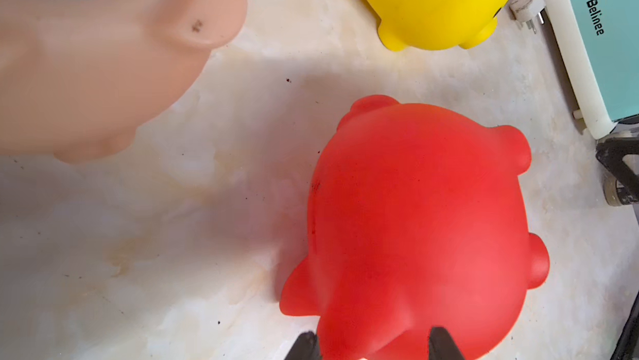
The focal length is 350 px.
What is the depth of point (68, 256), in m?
0.131
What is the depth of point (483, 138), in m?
0.144
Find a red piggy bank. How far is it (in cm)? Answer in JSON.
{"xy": [426, 254], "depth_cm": 12.2}
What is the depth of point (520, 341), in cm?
30.3
